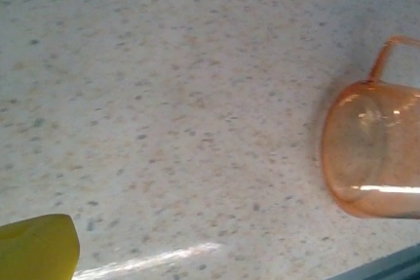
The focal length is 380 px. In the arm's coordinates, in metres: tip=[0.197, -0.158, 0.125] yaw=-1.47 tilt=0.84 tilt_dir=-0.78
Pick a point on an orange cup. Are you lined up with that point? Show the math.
Orange cup: pixel (379, 157)
Going straight down, the gripper lands at: (106, 173)
Gap right in the image ≈ 0.162 m
Gap up in the image ≈ -0.001 m
Image right, in the arm's axes = (cos(yaw), sin(yaw)) = (cos(-1.47), sin(-1.47)) = (0.101, -0.995)
Image up, in the arm's axes = (-sin(yaw), cos(yaw)) = (0.995, 0.101)
Move = gap right × image right + gap up × image up = 0.162 × (0.101, -0.995) + (-0.001) × (0.995, 0.101) = (0.015, -0.161) m
New position = tip + move = (0.197, -0.158) + (0.015, -0.161) = (0.212, -0.319) m
Length of the move = √(0.015² + (-0.161)²) = 0.162 m
Lined up (within 0.02 m)? 0.162 ≥ 0.02, so no
